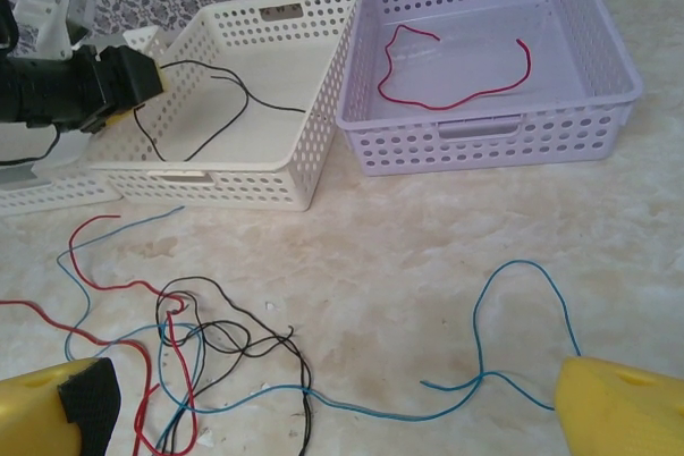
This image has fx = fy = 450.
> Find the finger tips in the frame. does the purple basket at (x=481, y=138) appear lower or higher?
The purple basket at (x=481, y=138) is higher in the frame.
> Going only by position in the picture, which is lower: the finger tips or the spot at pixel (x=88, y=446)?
In the picture, the spot at pixel (x=88, y=446) appears lower than the finger tips.
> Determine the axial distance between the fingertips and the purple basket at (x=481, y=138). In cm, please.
Something like 32.2 cm.
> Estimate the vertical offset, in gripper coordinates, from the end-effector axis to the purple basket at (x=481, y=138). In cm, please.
Go 4.4 cm down.
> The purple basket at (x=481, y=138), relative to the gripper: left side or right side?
Right, I think.
